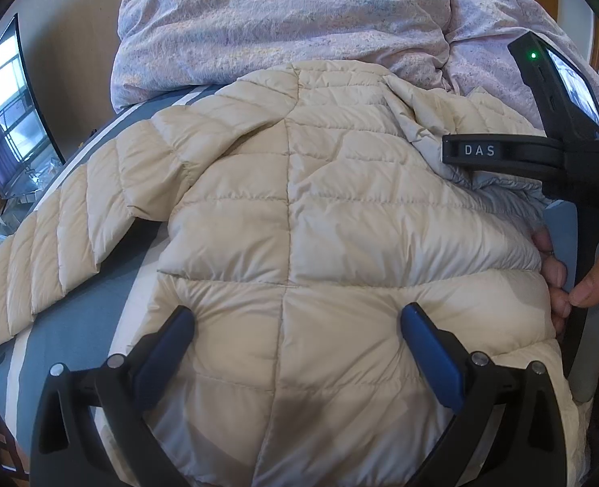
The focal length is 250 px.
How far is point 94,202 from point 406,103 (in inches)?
10.47

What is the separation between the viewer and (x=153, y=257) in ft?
0.453

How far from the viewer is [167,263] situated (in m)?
0.110

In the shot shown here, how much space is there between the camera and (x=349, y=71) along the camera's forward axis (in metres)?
0.246

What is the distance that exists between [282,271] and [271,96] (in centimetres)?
19.0

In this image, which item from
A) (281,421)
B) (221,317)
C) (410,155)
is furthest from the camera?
(410,155)

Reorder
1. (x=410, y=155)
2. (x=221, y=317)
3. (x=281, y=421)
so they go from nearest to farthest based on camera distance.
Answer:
(x=281, y=421)
(x=221, y=317)
(x=410, y=155)

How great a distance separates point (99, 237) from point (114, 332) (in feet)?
0.200

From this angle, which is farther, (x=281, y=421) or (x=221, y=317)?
(x=221, y=317)

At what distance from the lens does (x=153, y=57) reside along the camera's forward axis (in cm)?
27.5

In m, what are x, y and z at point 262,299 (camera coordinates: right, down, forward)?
(-0.016, 0.024, 0.105)

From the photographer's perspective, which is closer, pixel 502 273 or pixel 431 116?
pixel 502 273

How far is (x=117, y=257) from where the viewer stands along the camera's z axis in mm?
138

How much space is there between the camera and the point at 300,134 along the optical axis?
0.171 m

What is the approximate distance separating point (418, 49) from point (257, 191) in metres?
0.366

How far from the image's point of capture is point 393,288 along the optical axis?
11.6cm

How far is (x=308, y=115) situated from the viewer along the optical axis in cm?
19.0

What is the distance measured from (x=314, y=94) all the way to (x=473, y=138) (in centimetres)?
16.8

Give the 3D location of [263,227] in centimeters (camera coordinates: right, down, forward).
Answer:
(-1.7, -0.8, 11.9)

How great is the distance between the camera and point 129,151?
0.532 ft

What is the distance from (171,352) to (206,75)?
391 mm

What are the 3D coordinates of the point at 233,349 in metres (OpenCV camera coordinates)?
(-0.027, 0.044, 0.095)
